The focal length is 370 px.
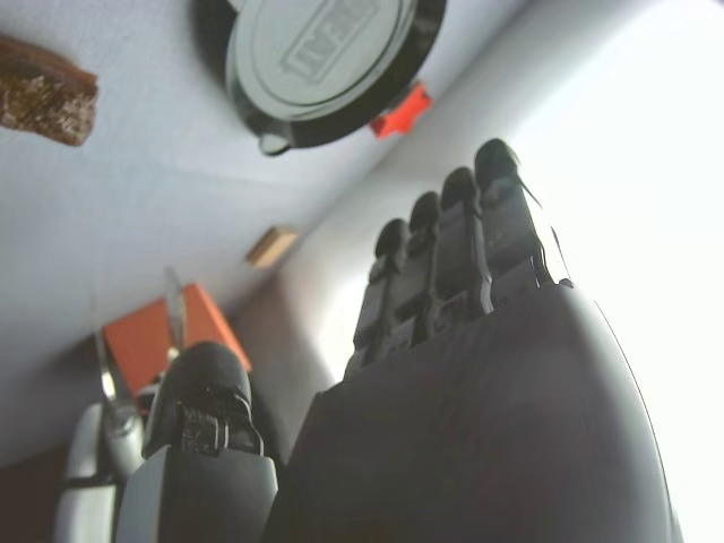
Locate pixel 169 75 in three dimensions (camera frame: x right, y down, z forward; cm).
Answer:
(-12.0, -11.8, 20.4)

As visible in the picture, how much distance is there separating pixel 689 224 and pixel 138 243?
504 mm

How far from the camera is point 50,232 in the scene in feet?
0.804

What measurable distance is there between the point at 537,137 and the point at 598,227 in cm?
11.5

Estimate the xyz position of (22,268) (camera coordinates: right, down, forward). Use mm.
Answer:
(-258, -14, 257)

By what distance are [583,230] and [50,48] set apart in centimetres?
43.1

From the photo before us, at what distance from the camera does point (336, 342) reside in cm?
51.8

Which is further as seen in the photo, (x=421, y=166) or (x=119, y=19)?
(x=421, y=166)

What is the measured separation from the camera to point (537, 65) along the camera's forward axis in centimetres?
37.8

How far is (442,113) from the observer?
417 millimetres

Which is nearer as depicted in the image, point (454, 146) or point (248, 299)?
point (454, 146)

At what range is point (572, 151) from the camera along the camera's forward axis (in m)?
0.385

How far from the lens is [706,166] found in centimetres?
34.3

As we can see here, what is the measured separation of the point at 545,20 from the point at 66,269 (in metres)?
0.486

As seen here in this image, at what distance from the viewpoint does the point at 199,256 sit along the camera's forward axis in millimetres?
384

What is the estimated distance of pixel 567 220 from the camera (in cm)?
40.1

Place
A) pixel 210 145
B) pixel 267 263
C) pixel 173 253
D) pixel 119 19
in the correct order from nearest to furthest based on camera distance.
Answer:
pixel 119 19 → pixel 210 145 → pixel 173 253 → pixel 267 263

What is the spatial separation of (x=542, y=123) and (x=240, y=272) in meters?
0.387

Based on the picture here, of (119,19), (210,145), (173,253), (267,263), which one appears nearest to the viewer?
(119,19)

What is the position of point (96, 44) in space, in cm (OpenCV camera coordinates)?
(-13.5, -11.4, 16.9)

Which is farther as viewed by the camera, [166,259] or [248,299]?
[248,299]

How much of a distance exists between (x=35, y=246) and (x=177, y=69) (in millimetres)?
159

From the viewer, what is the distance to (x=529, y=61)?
0.380 metres
